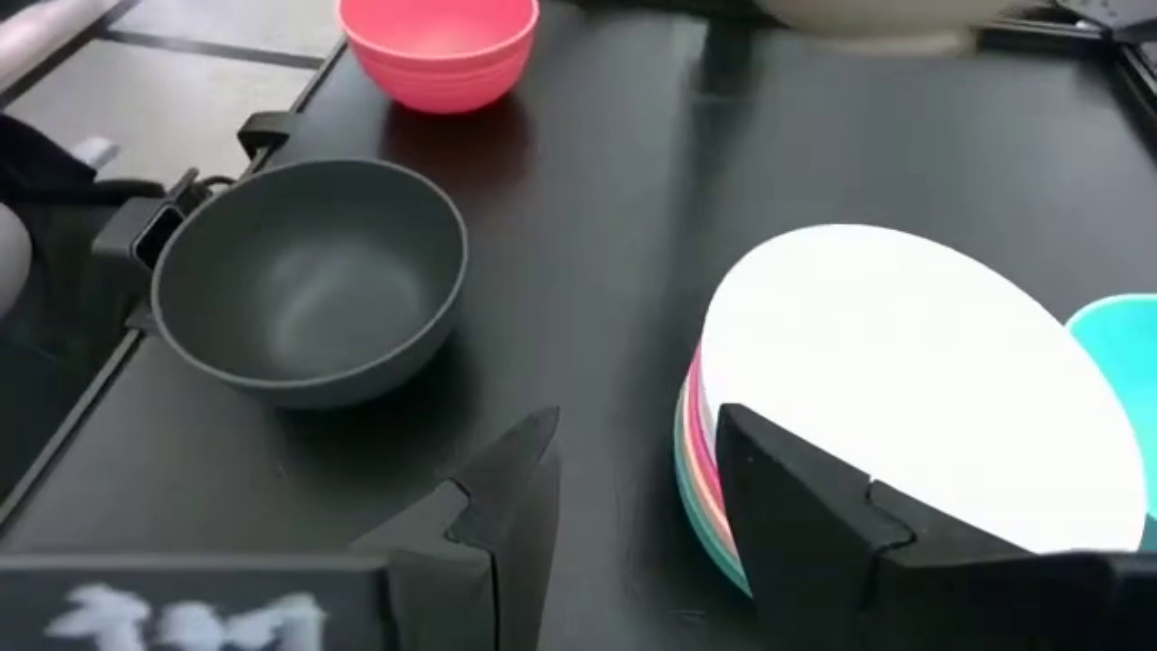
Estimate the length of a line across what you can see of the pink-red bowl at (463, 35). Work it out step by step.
Physical size ≈ 12.4 cm
Edges: (357, 56), (526, 56)
Apparent size = 526 - 357 = 169 px
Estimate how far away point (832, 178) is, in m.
0.45
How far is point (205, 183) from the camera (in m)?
0.39
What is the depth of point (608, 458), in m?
0.32
